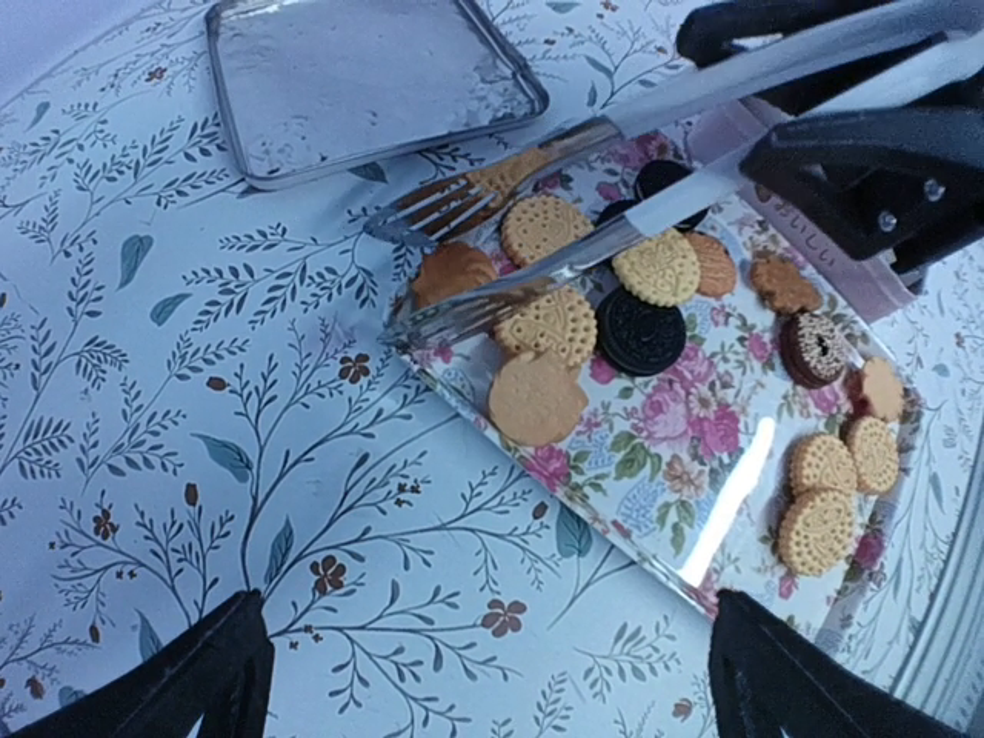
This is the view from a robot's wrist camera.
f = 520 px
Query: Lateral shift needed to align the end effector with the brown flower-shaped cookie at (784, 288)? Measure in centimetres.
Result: right: 17.3
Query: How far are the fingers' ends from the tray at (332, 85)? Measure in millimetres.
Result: 296
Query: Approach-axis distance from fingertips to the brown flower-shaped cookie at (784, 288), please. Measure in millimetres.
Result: 202
